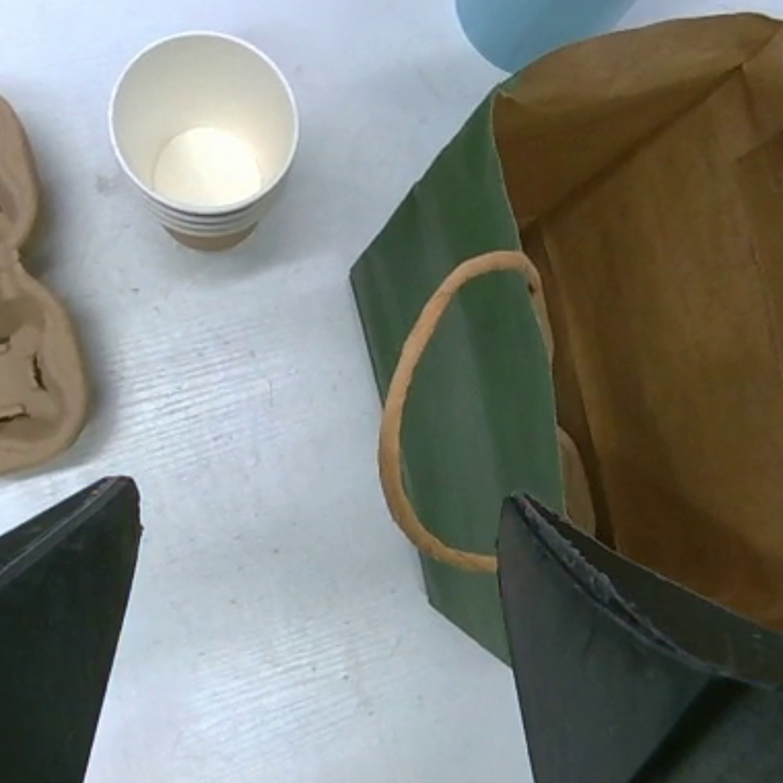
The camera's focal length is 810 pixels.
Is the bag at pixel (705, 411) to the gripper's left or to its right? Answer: Right.
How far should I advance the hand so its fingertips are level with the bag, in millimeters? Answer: 149 mm.
